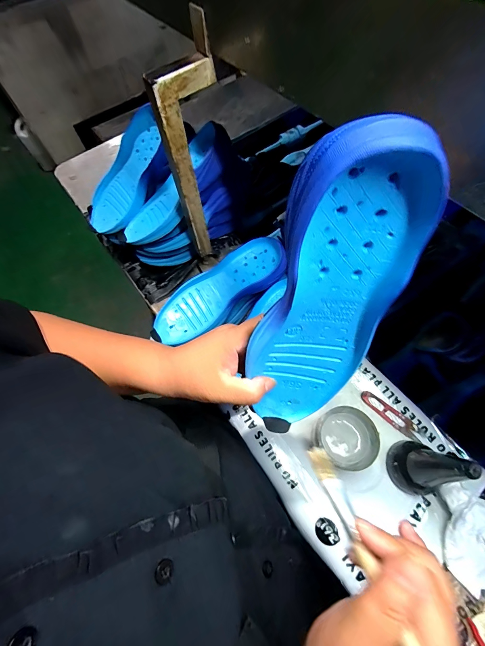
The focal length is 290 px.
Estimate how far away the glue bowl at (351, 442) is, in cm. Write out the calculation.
Edge pixels: (314, 438), (379, 438)
Real size ≈ 9.4 cm
Size in the image = 379 - 314 = 65 px
Depth = focal length × real size / size in the image = 290 × 9.4 / 65 = 41.9 cm
